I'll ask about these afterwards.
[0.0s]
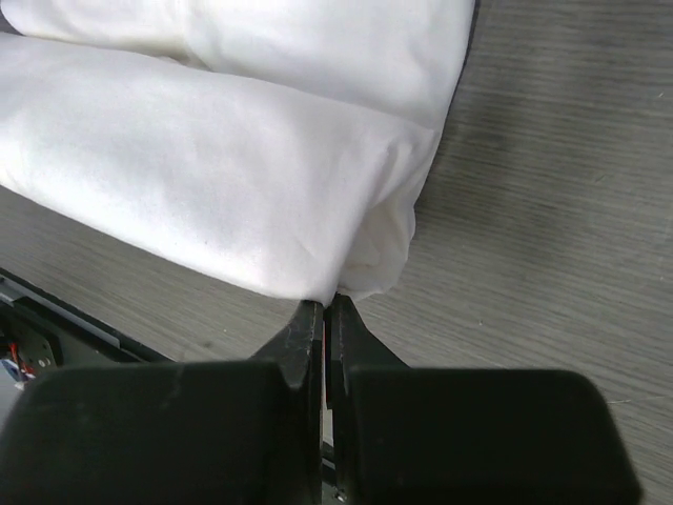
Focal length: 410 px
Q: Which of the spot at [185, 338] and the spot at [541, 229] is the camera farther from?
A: The spot at [185, 338].
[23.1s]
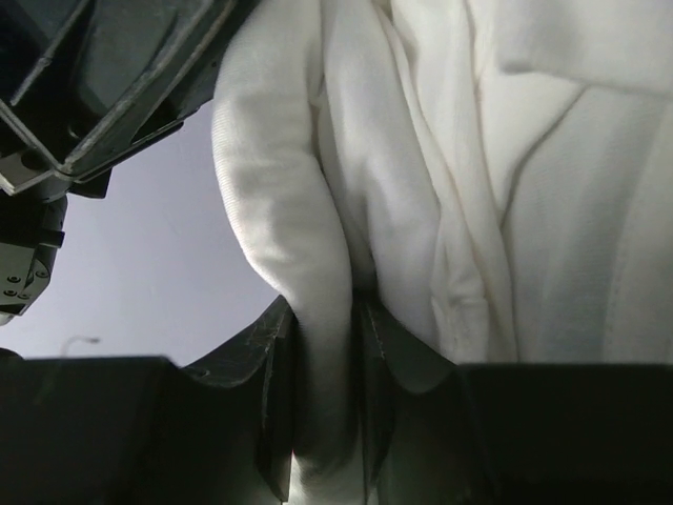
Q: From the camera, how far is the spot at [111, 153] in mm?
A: 128 mm.
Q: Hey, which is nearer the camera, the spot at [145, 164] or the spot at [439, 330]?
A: The spot at [439, 330].
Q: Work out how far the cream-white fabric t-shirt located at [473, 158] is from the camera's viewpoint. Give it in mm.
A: 102 mm.
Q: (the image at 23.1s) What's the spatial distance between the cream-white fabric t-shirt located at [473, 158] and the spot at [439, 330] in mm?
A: 46 mm.
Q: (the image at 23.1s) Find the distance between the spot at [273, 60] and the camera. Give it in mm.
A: 105 mm.
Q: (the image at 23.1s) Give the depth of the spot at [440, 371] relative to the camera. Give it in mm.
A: 76 mm.
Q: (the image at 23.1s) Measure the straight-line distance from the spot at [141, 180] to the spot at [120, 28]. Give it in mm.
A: 638 mm.
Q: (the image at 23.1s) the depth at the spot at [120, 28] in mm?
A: 102 mm.
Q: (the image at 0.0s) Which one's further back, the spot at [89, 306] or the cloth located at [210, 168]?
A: The spot at [89, 306].
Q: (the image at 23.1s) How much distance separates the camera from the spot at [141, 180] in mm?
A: 677 mm.
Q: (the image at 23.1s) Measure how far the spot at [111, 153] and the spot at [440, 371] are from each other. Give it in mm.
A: 117 mm.
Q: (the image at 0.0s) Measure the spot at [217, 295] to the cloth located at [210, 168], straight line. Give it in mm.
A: 137 mm.
